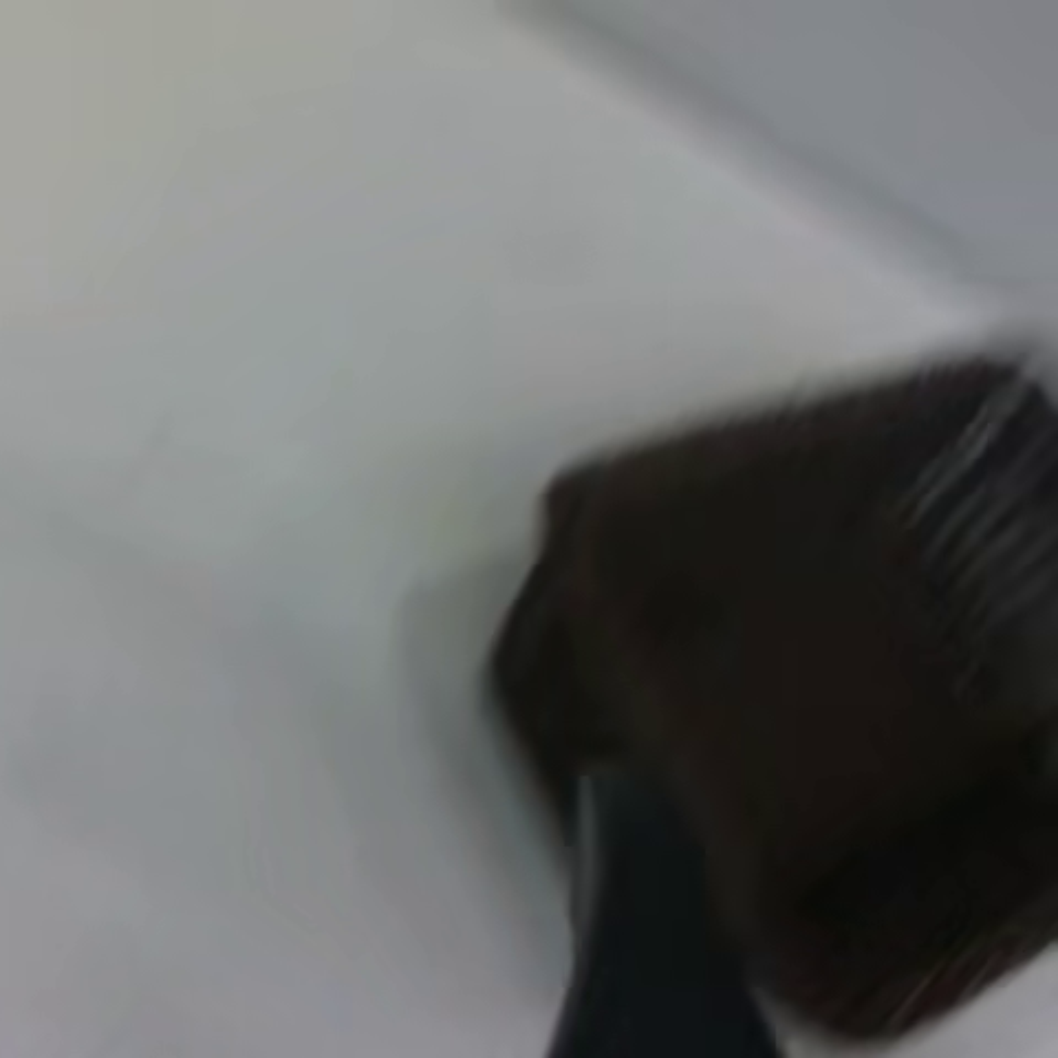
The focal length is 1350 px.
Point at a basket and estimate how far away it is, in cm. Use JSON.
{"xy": [818, 664], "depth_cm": 57.6}
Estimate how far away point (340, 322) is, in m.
0.59
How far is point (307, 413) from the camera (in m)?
0.56
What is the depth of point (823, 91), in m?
0.73
